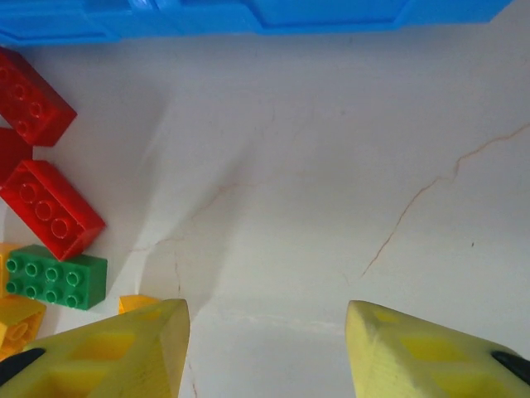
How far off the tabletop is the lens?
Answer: 201 mm
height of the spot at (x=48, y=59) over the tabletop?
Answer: 0 mm
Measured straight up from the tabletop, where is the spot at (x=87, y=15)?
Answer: 55 mm
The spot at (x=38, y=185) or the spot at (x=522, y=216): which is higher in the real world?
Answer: the spot at (x=38, y=185)
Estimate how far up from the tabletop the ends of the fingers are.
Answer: 112 mm
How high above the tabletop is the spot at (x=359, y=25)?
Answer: 30 mm
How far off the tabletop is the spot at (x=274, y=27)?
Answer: 32 mm
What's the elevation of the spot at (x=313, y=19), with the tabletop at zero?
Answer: 35 mm
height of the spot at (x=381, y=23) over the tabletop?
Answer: 30 mm
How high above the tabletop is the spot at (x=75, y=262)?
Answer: 17 mm
